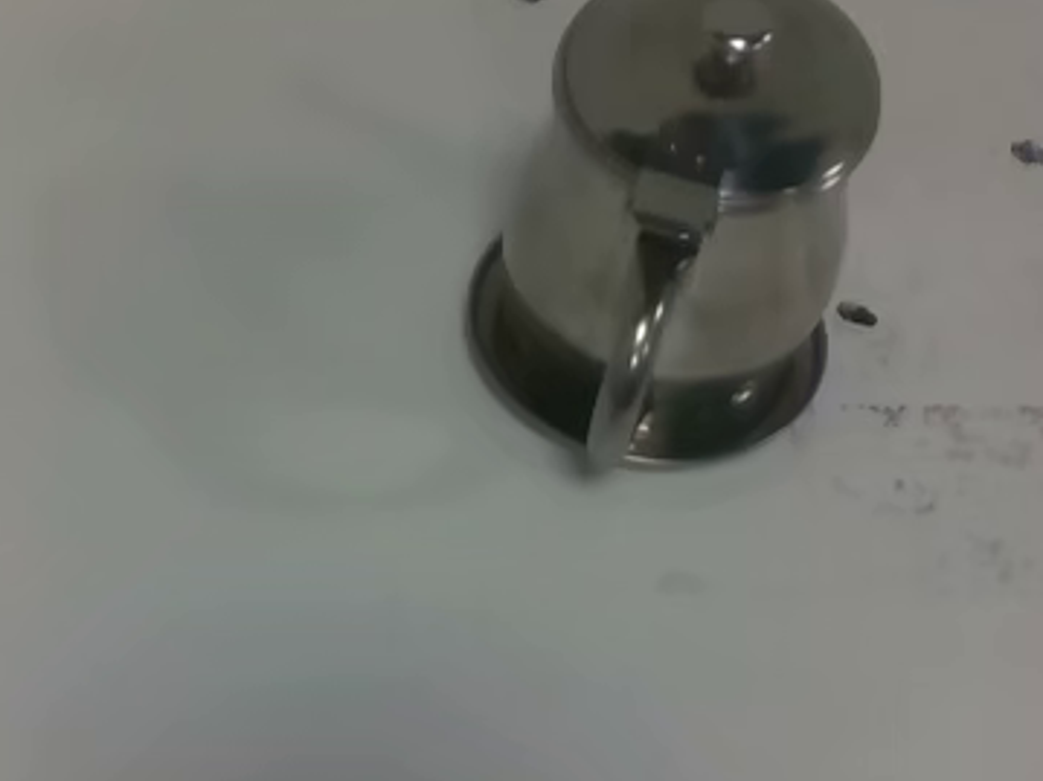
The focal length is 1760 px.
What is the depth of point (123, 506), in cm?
42.3
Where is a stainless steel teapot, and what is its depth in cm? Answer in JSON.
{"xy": [675, 233], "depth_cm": 37.5}
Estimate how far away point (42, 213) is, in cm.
47.7
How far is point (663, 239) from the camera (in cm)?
37.8
